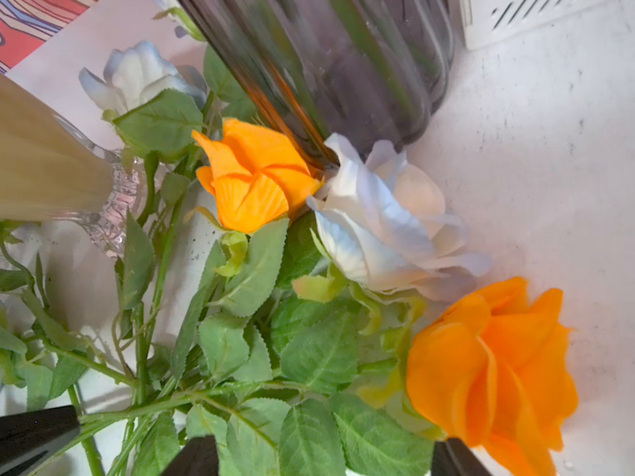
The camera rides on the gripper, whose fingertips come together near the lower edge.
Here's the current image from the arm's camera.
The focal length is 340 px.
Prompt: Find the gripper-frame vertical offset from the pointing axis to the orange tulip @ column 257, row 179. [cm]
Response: 5.4 up

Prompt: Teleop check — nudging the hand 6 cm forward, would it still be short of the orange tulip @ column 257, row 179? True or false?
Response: true

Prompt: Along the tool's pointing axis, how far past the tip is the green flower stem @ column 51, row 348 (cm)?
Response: 15.8

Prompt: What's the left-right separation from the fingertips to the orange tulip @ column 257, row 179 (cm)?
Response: 3.2 to the left

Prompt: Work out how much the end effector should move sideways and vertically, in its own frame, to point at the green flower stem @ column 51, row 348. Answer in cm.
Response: 23.3 to the left / 9.6 down

